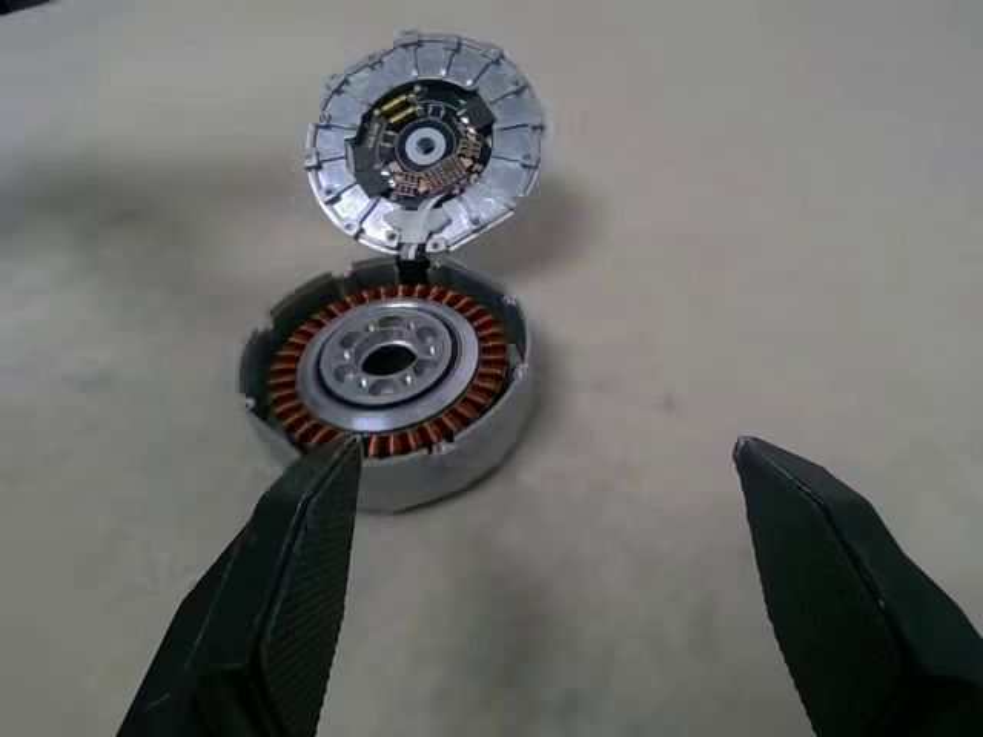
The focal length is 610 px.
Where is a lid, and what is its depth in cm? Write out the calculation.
Location: (424, 138)
Edge pixels: (321, 207), (527, 81)
Size in the image = sqrt((527 - 321)^2 + (207 - 81)^2) = 241 px
Real size ≈ 8.4 cm
Distance = focal length * real size / size in the image = 610 * 8.4 / 241 = 21.3 cm
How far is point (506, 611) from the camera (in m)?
0.151
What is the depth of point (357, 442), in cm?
10.5
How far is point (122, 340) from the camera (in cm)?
23.4
